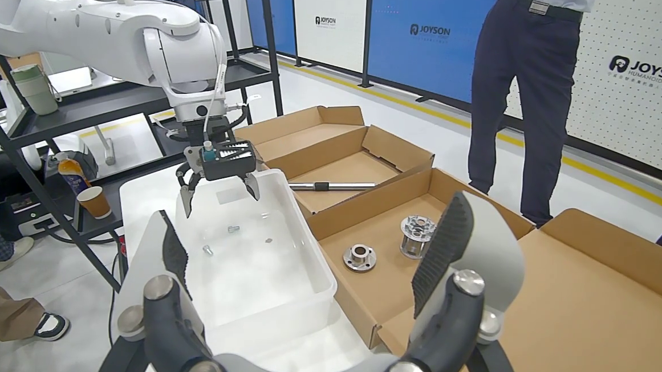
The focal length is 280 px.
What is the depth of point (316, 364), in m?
0.336
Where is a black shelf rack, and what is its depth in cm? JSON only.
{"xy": [104, 104], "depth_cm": 79.6}
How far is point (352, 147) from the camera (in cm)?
74.9
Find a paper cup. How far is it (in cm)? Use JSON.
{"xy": [91, 198], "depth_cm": 87.1}
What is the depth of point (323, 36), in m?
3.131
